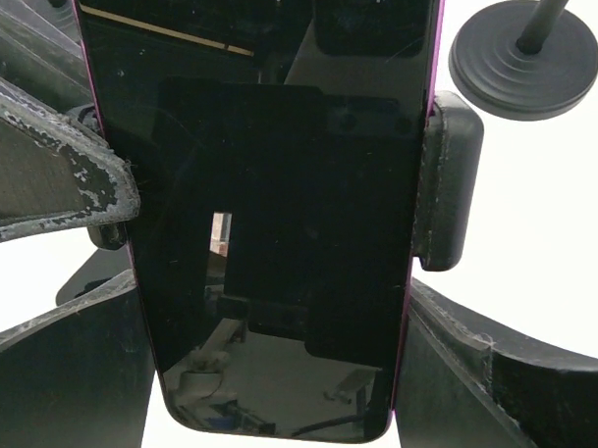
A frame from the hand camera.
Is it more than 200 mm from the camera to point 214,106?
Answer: No
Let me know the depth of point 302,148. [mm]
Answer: 92 mm
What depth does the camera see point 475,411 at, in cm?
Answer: 8.0 cm
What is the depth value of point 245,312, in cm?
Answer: 11.1 cm
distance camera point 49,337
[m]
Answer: 0.079 m
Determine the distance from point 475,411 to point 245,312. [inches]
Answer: 2.3 in
